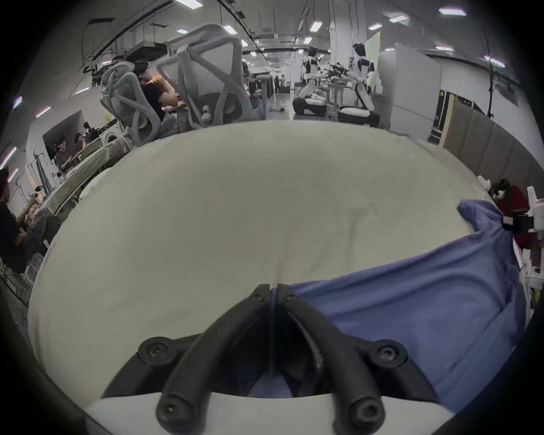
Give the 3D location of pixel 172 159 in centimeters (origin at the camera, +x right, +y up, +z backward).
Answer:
(-31.0, 18.0, -41.7)

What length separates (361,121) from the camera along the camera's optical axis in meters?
2.024

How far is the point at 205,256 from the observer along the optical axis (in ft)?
0.604

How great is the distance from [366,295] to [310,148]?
0.364 meters

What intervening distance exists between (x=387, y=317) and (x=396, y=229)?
0.453ft

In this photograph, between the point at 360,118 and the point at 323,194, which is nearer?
the point at 323,194

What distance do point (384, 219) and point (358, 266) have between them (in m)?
0.100

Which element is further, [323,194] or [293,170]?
[293,170]

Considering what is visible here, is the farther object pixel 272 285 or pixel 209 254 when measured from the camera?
pixel 209 254

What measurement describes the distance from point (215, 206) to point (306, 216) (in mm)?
142

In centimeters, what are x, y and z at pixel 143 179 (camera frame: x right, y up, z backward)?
(-36.6, 11.0, -35.5)

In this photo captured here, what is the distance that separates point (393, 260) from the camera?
0.163m

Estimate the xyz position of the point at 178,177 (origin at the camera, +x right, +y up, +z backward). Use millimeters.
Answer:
(-219, 94, -328)

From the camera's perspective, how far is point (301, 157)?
0.350 m

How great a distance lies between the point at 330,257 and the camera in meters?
0.176

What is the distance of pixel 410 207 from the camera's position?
225mm

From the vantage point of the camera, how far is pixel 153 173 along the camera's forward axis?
0.370 meters

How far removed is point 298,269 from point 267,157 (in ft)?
0.906

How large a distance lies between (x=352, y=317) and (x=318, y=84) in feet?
12.671

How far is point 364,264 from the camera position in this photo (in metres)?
0.165

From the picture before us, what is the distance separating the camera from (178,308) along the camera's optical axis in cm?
13.7

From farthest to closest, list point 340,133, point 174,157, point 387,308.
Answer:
1. point 340,133
2. point 174,157
3. point 387,308

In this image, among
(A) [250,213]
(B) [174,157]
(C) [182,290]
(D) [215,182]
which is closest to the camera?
(C) [182,290]
